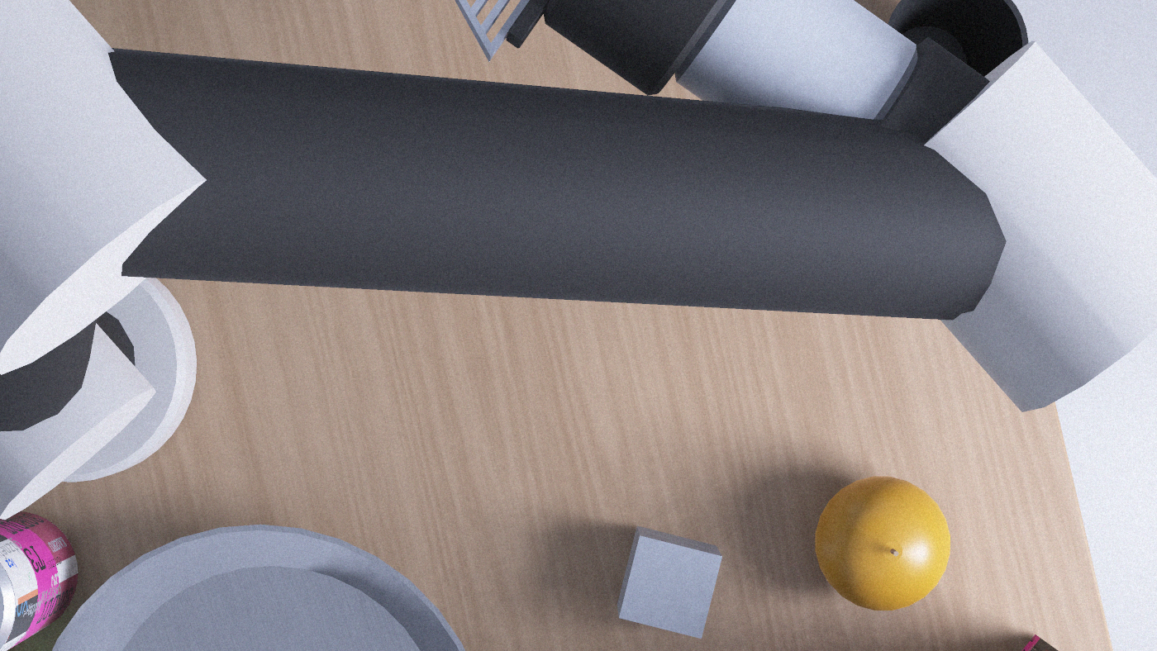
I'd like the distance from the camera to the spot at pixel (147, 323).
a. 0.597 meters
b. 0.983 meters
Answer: b
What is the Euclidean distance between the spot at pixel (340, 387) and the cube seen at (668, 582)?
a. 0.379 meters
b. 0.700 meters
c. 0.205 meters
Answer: c
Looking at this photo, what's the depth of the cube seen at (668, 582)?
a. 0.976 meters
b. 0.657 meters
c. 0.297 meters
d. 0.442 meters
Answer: a
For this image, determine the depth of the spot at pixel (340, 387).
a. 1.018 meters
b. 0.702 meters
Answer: a
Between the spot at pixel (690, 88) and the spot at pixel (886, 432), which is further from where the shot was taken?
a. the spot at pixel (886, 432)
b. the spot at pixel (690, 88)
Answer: a
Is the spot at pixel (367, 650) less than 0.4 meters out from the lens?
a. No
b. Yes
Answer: a
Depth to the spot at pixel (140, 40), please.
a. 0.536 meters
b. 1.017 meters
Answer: b
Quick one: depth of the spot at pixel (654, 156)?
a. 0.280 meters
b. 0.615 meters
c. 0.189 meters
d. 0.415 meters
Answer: b
